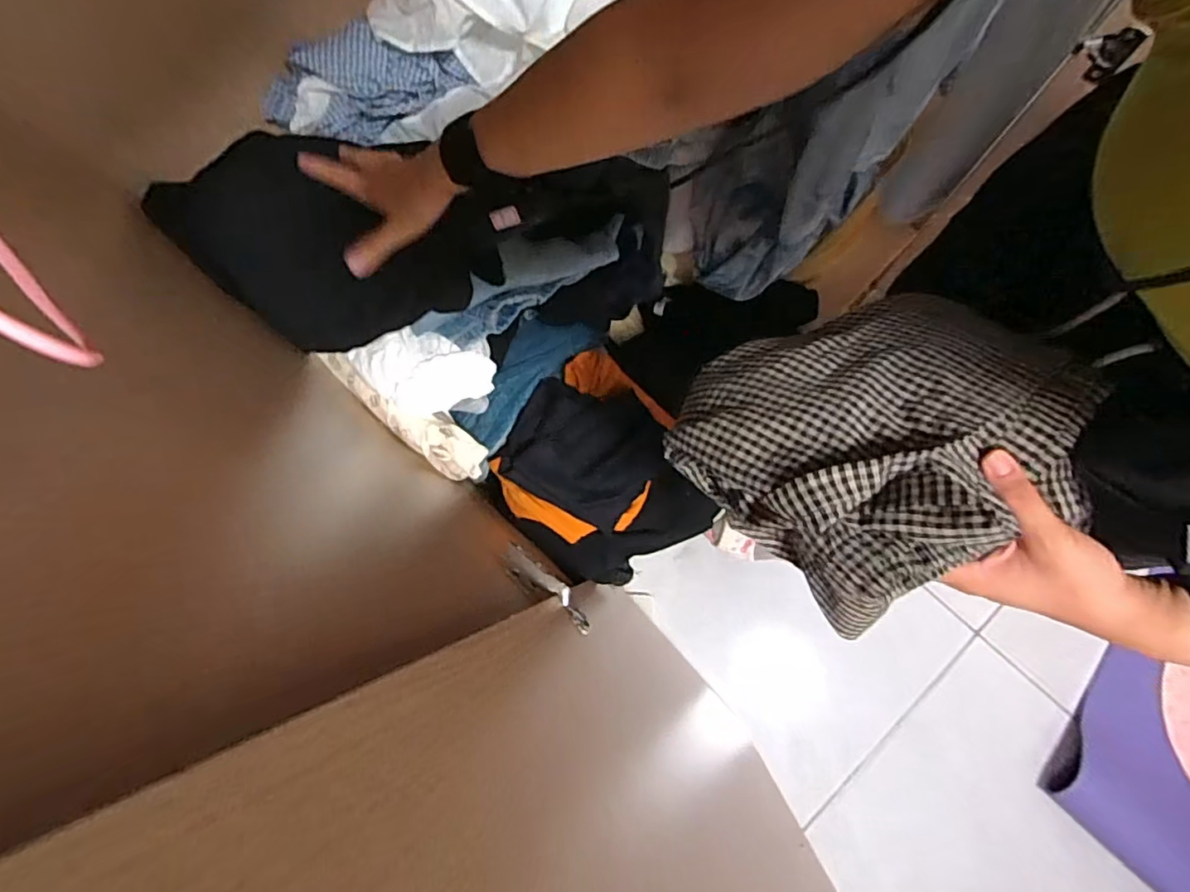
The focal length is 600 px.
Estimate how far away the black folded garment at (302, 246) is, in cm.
60.6
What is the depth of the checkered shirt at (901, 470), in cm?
40.7
